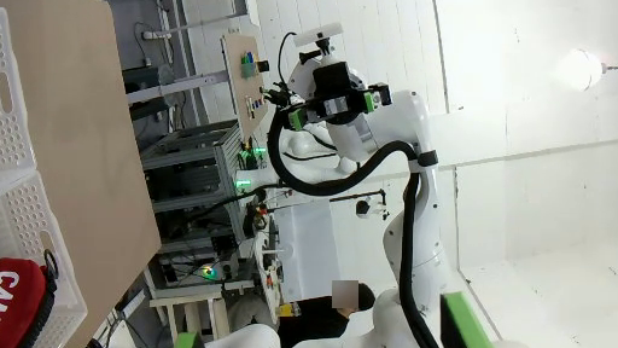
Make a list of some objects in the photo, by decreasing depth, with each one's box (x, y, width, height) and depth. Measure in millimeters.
white round lamp: [558, 50, 49, 41]; 2868 mm
white table: [253, 215, 29, 109]; 2479 mm
gray metal frame rack: [140, 120, 105, 134]; 2416 mm

